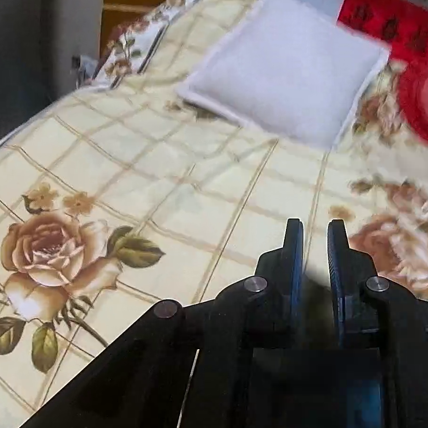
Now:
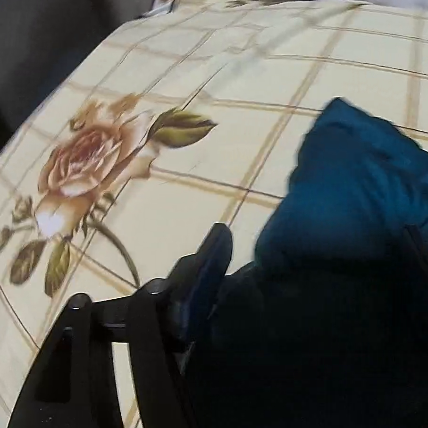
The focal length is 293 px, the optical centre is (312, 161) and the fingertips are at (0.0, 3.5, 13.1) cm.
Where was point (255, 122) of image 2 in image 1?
[194, 258]
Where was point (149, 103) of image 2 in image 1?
[104, 213]
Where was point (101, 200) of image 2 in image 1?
[78, 301]
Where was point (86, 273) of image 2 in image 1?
[77, 359]
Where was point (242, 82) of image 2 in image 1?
[182, 216]
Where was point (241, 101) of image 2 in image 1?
[182, 234]
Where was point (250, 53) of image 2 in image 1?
[189, 188]
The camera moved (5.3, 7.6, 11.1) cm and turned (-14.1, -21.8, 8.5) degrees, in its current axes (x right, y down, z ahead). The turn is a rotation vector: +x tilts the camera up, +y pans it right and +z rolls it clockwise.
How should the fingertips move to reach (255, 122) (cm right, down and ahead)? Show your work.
In image 1: (194, 258)
Lens distortion: too large to triangulate
Depth by eye ~ 25.4 cm
Right of the camera = (x - centre x) * depth / focal length = (255 - 312) * 25.4 / 293 = -4.9 cm
Down from the camera = (y - centre y) * depth / focal length = (122 - 161) * 25.4 / 293 = -3.4 cm
From the fingertips = (right, down, depth) - fingertips = (-4.9, -3.4, 25.4) - (0.0, 3.5, 13.1) = (-4.9, -6.9, 12.3) cm
If I closed now, would that point be between the fingertips? no
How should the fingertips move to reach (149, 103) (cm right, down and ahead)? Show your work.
In image 1: (104, 213)
Lens distortion: too large to triangulate
Depth by eye ~ 29.4 cm
Right of the camera ~ -18.7 cm
Down from the camera ~ -6.7 cm
From the fingertips = (right, down, depth) - fingertips = (-18.7, -6.7, 29.4) - (0.0, 3.5, 13.1) = (-18.7, -10.2, 16.3) cm
If I closed now, would that point be between the fingertips? no
